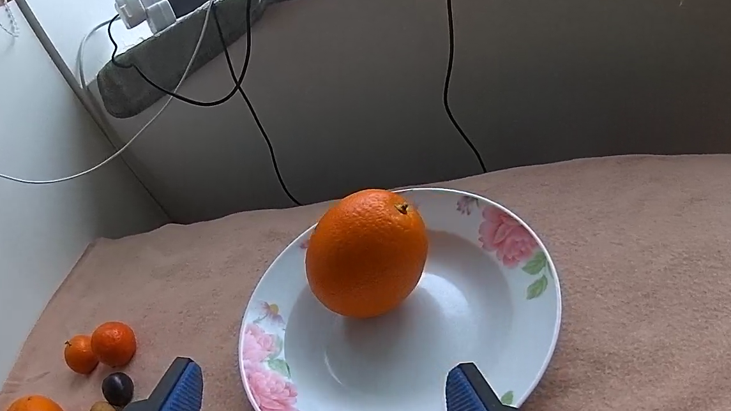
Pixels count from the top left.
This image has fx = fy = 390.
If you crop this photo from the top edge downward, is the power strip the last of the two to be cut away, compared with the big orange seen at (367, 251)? no
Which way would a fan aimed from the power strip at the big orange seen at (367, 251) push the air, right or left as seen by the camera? right
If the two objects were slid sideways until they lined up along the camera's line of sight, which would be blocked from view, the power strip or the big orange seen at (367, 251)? the power strip
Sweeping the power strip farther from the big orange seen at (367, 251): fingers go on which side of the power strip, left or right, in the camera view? right
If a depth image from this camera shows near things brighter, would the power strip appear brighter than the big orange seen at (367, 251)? no
